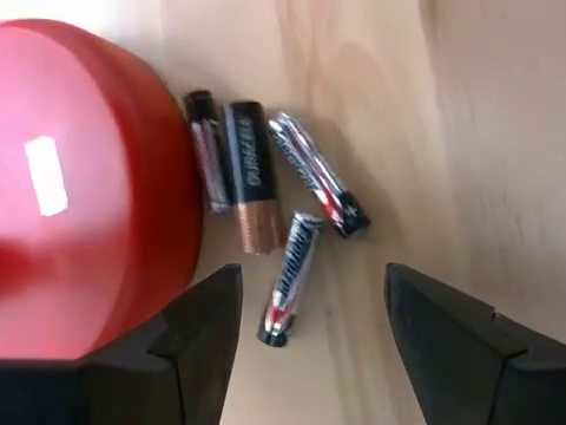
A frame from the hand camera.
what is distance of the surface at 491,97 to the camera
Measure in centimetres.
11
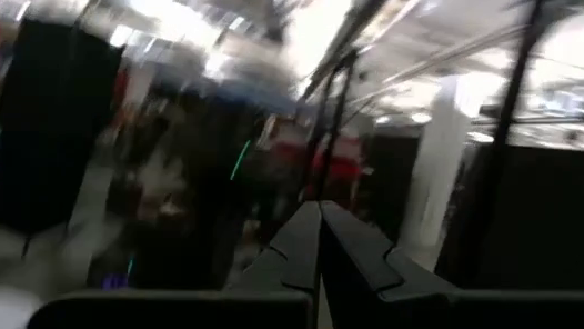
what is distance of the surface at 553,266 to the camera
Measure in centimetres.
243
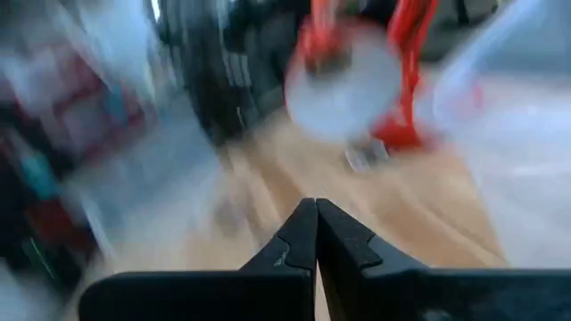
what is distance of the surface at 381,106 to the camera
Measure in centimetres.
30
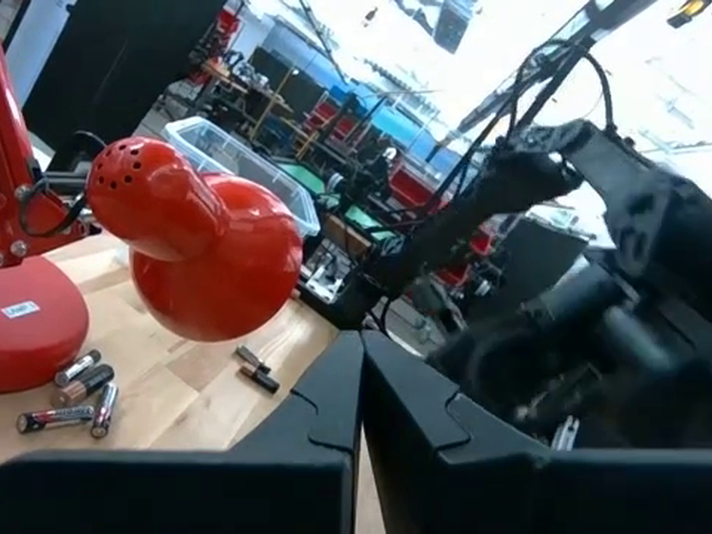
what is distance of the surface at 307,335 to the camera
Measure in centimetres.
66
